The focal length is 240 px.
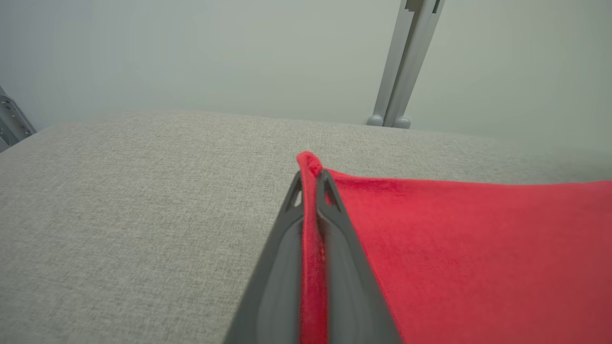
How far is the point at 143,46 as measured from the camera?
0.479 m

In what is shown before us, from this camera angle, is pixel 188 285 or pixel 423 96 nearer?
pixel 188 285

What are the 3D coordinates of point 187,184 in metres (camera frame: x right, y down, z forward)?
(-0.098, 0.018, 0.187)

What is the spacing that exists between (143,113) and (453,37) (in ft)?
1.848

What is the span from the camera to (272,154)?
0.225 m

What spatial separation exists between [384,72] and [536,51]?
1.021 feet

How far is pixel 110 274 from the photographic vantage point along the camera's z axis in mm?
130

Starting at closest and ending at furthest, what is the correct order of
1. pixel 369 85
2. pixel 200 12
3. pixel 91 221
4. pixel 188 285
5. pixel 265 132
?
pixel 188 285, pixel 91 221, pixel 265 132, pixel 200 12, pixel 369 85

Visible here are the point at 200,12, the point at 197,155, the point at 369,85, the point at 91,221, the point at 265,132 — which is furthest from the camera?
the point at 369,85

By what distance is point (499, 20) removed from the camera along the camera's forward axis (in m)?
0.429

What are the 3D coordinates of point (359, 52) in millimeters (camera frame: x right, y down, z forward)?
(108, -230, 482)

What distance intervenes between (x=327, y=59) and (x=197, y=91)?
31.1 cm

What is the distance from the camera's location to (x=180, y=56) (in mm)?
493

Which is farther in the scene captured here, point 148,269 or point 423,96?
point 423,96

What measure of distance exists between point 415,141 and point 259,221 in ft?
0.650

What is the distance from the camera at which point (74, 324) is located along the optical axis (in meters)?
0.110

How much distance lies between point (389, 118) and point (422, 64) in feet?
0.458

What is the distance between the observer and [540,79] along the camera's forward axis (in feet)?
1.612

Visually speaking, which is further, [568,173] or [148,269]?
[568,173]

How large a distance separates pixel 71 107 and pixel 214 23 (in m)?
0.473

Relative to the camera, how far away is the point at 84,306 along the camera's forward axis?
11.7cm

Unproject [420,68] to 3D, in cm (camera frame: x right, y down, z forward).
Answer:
(24.5, -20.6, 50.0)

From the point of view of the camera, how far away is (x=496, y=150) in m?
0.262
